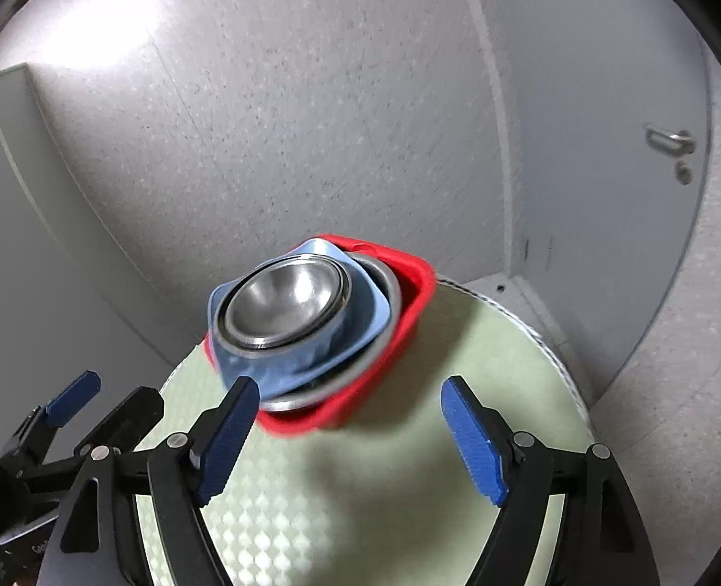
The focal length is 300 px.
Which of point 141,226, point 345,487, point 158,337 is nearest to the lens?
point 345,487

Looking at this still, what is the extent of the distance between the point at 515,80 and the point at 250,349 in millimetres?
1249

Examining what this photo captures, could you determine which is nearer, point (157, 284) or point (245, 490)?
point (245, 490)

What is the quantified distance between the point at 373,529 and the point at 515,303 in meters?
1.43

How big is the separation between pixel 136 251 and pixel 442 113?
1.54 meters

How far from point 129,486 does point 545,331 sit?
4.915 ft

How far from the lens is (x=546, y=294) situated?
1228 millimetres

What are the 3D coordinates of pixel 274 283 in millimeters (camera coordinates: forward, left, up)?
(279, 84, 9)

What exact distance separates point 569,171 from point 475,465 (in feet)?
3.55

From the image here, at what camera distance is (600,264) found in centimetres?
75.1

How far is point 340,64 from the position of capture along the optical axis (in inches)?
32.16

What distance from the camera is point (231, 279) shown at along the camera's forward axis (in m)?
1.38

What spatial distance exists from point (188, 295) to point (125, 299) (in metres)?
0.37

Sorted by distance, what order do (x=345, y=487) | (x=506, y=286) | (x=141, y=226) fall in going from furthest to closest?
(x=506, y=286), (x=141, y=226), (x=345, y=487)

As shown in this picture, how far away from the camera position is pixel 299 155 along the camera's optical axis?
103.8 centimetres

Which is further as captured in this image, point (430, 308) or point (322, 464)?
point (430, 308)

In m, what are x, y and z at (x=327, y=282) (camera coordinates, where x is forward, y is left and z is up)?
(0.260, 0.029, 0.009)

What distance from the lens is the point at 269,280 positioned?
0.923 feet

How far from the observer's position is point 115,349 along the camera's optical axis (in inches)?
36.45

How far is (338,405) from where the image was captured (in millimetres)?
203

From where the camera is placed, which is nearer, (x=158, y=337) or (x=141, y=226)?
(x=141, y=226)

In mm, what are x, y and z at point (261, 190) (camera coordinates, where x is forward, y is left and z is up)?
(1109, 402, 422)

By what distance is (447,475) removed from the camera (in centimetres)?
20.1
